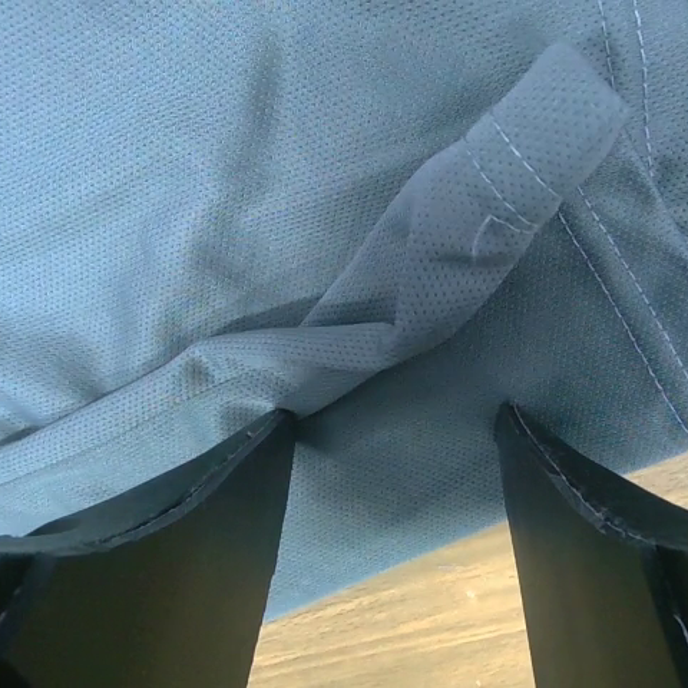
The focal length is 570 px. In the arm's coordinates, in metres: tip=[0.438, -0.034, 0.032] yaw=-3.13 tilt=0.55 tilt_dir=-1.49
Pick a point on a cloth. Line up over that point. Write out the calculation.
Cloth: pixel (384, 221)
Going straight down, the gripper lands at: (394, 420)
Offset right in the image ≈ 0.000 m
Offset up in the image ≈ 0.052 m
Image right, in the arm's axes = (cos(yaw), sin(yaw)) = (cos(-3.13), sin(-3.13)) = (-1.000, -0.012)
Image up, in the arm's axes = (-sin(yaw), cos(yaw)) = (0.012, -1.000)
Move = offset right × image right + offset up × image up = 0.000 × (-1.000, -0.012) + 0.052 × (0.012, -1.000) = (0.001, -0.052) m
Goal = tip + move = (0.438, -0.034) + (0.001, -0.052) = (0.439, -0.086) m
Distance to move = √(0.001² + (-0.052)²) = 0.052 m
Lined up to begin with (within 0.02 m)? 0.052 ≥ 0.02, so no
